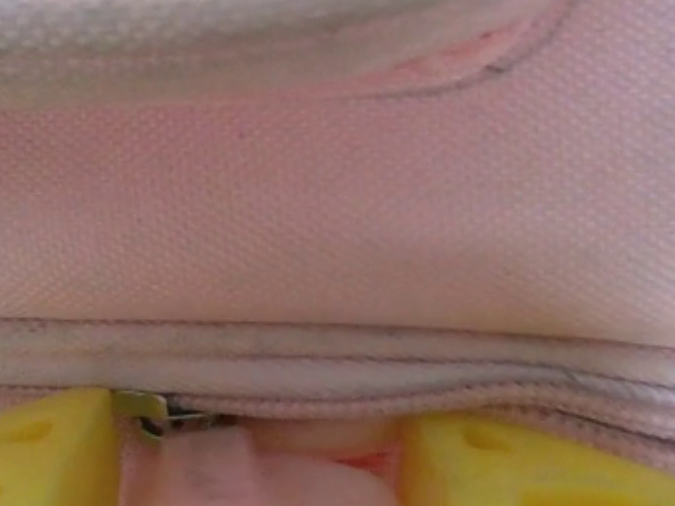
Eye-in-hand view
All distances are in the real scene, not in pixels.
1. What is the distance between the spot at pixel (294, 411) and the spot at pixel (552, 54), measured point to point? Round it.
2 in.
2. Depth estimate for the spot at pixel (294, 411), please. Round it.
3 in.
3. Find the real distance, not the image one, between the spot at pixel (491, 407) and the spot at pixel (36, 64). Round it.
2 in.
